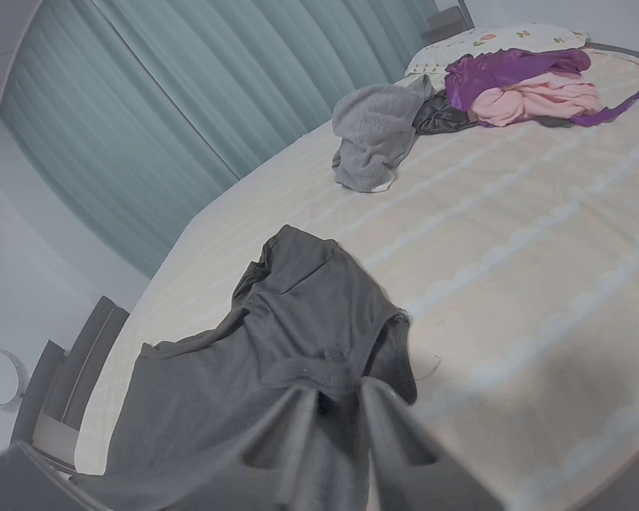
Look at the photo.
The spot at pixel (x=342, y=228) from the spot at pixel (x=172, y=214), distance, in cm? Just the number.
192.8

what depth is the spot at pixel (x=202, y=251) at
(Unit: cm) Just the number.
67.7

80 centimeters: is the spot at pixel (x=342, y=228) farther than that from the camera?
no

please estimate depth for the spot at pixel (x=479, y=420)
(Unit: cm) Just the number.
10.0

